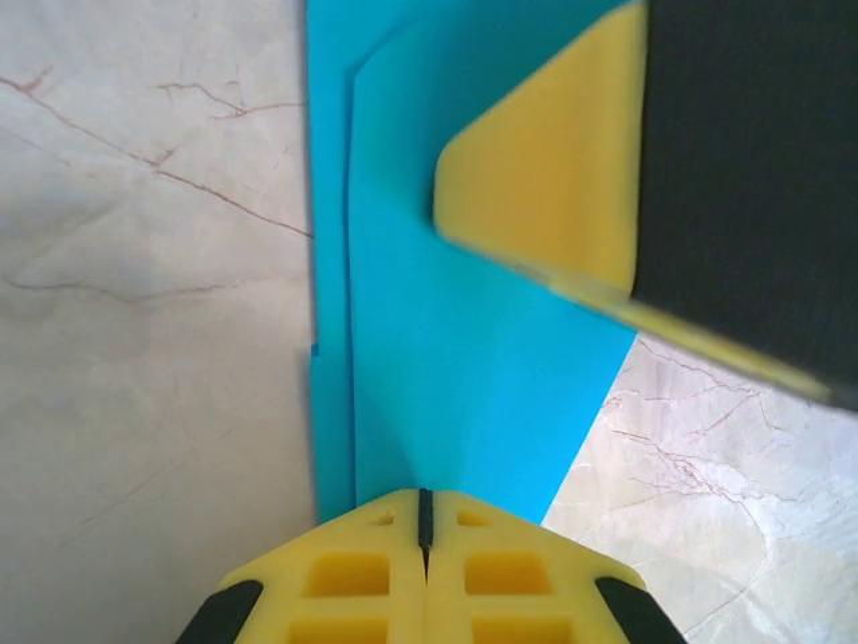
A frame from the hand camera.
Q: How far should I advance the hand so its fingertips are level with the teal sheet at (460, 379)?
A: 1.6 cm
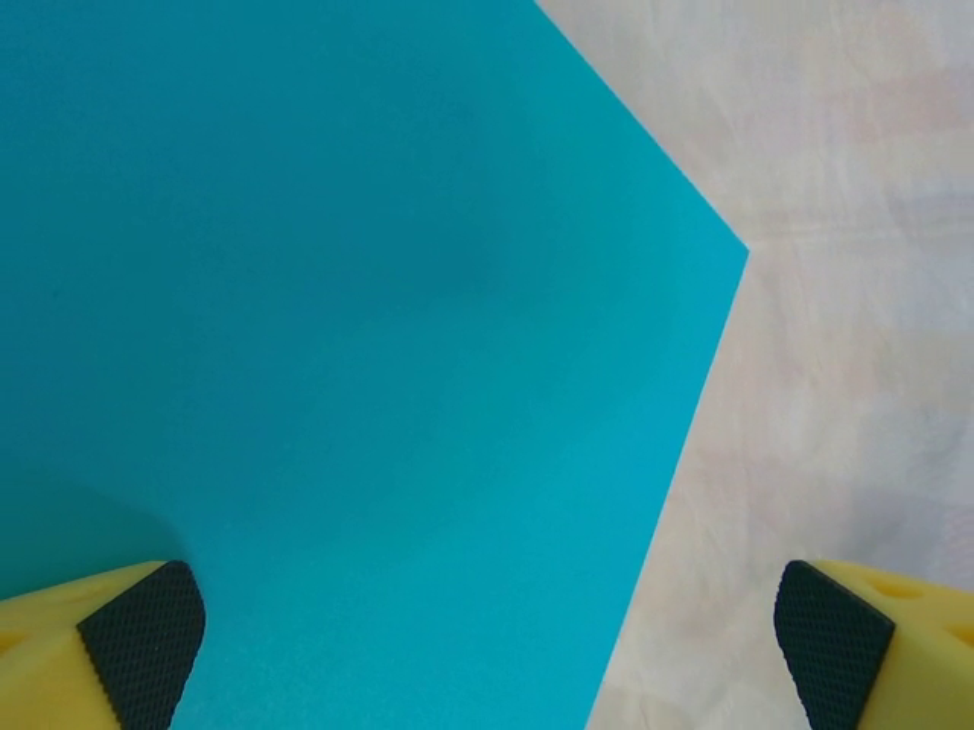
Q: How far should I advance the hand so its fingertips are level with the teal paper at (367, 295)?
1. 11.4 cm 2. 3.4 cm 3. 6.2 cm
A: 2.
